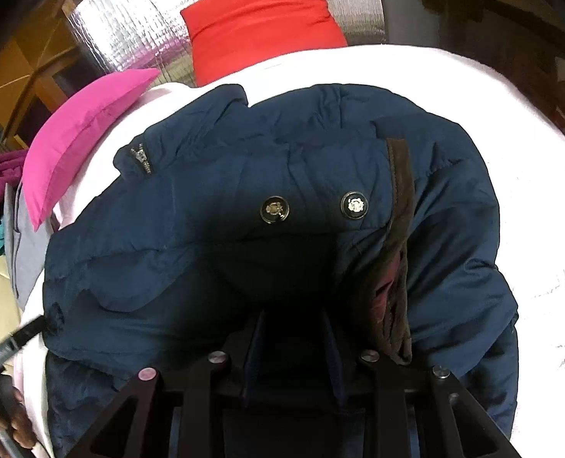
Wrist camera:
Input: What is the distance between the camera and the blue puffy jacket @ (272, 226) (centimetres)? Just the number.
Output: 13.5
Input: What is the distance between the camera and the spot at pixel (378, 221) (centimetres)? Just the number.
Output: 12.6
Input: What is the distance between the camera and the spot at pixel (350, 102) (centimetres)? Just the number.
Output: 17.1
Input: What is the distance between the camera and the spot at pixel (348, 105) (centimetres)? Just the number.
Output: 17.0
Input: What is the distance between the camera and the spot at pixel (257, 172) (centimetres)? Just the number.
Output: 14.4
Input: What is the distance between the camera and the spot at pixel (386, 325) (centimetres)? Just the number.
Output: 10.1
